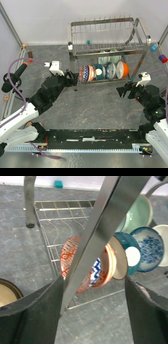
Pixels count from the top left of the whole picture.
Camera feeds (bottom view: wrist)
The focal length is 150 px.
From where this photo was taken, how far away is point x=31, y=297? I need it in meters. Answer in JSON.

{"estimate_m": 0.094}

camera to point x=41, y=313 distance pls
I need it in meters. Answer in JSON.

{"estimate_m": 0.089}

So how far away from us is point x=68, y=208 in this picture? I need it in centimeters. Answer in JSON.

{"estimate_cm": 51.1}

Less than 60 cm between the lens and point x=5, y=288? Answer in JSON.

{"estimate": true}

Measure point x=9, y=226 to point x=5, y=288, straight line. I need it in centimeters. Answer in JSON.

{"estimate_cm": 21.4}

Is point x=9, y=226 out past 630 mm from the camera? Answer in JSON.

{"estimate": false}

